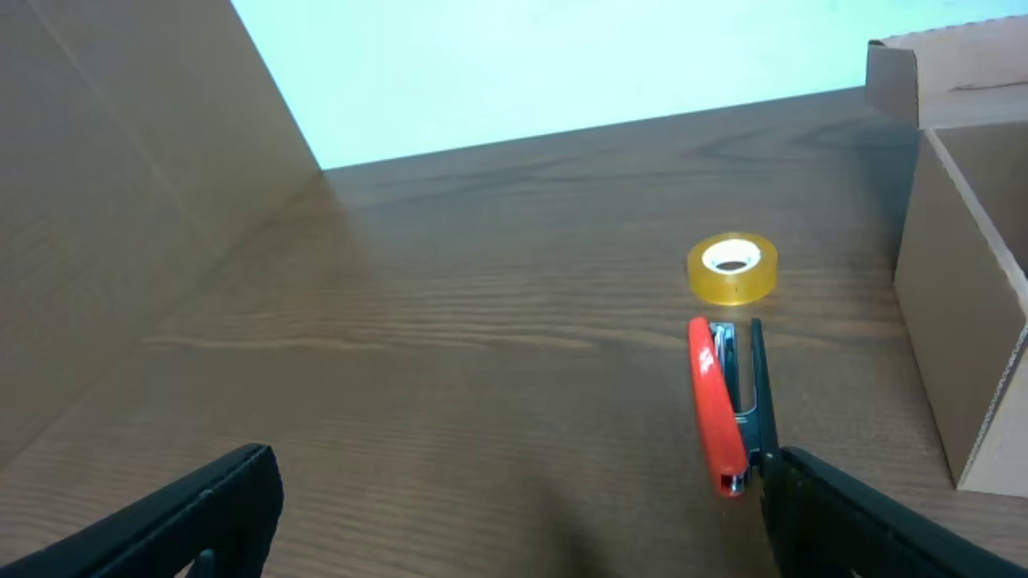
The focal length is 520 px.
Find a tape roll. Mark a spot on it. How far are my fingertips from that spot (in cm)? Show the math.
Where the fingertips would meet: pixel (511, 474), depth ≈ 9.5 cm
Tape roll: pixel (733, 259), depth ≈ 34.3 cm
Ahead = object depth - fingertip depth = 34.3 - 9.5 = 24.8 cm
Right of the fingertips ≈ 14.3 cm
Down from the fingertips ≈ -5.4 cm
Total distance = √(ahead² + right² + down²) = √(24.8² + 14.3² + (-5.4)²) = 29.1 cm
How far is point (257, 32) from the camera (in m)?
0.642
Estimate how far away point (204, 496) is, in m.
0.074
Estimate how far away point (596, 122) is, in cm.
60.6
